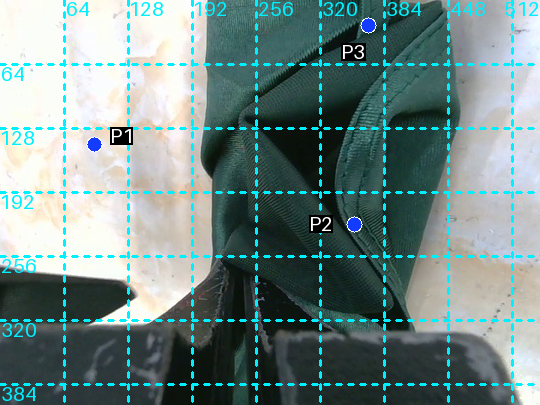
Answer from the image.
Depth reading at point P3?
10.2 centimeters

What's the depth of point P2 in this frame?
10.8 centimeters

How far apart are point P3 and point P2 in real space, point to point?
5.6 centimeters

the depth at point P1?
18.7 centimeters

